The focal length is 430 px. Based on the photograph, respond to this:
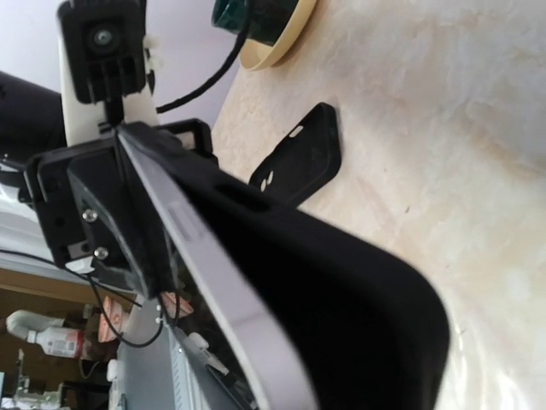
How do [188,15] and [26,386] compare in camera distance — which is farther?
[26,386]

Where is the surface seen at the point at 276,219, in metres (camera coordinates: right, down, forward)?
(0.002, 0.003, 0.085)

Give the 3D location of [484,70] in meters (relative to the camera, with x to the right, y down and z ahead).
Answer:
(0.125, -0.078, 0.231)

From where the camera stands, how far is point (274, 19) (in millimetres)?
463

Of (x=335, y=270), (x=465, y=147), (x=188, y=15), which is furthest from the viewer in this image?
(x=188, y=15)

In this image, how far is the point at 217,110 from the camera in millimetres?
756

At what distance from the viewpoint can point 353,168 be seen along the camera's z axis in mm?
330

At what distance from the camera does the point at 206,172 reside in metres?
0.107

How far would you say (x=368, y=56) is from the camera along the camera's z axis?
345mm

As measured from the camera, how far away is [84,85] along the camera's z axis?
18.1cm

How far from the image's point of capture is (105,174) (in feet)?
0.611

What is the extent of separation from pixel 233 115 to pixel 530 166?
1.618ft

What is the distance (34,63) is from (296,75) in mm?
443

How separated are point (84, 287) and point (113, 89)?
172.3 cm

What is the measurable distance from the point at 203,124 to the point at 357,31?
207 mm

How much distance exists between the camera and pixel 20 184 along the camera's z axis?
0.322 metres

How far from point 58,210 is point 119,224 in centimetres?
6.2

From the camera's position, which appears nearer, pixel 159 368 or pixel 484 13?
pixel 484 13

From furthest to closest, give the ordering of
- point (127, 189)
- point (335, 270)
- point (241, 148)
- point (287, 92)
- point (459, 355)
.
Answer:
point (241, 148) > point (287, 92) > point (459, 355) > point (127, 189) > point (335, 270)

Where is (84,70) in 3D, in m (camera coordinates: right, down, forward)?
(-0.080, -0.059, 0.176)

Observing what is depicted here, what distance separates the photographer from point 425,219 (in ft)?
0.822

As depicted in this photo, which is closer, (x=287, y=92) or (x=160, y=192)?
(x=160, y=192)

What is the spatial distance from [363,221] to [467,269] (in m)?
0.101
